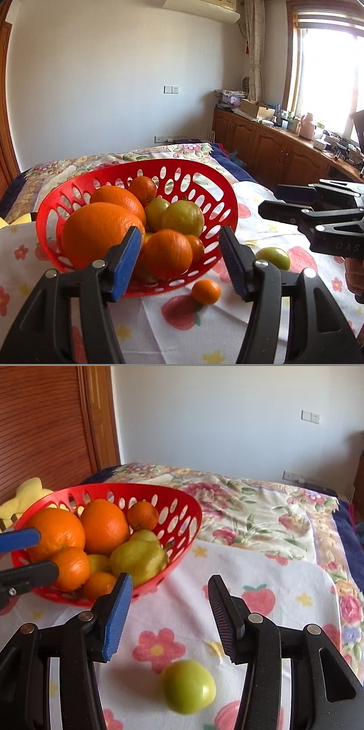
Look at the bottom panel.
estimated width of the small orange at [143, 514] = 1.8 in
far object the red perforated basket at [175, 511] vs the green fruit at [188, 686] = the red perforated basket
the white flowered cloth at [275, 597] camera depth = 9.2 in
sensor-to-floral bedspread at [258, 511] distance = 34.8 in
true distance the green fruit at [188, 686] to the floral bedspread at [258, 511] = 34.6 in
